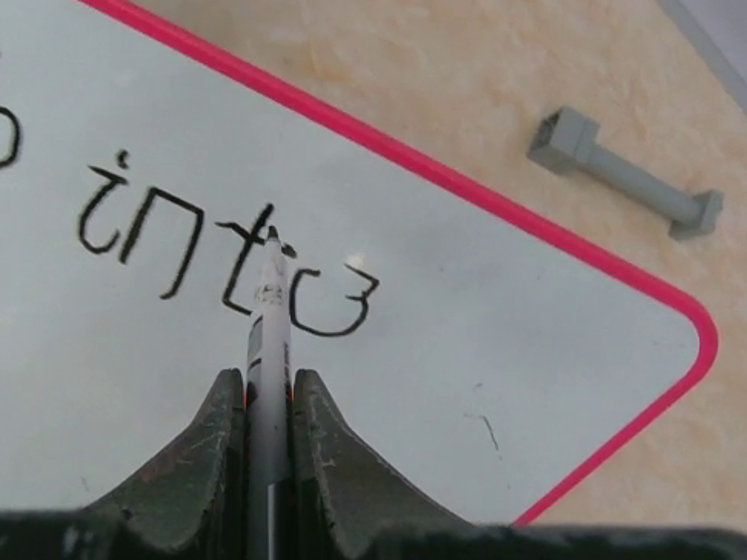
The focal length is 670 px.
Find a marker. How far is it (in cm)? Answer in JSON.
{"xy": [268, 305], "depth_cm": 15.6}
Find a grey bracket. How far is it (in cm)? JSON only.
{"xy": [626, 173], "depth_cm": 46.3}
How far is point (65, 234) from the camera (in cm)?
24.9
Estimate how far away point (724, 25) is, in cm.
49.7
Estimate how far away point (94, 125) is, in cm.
22.2
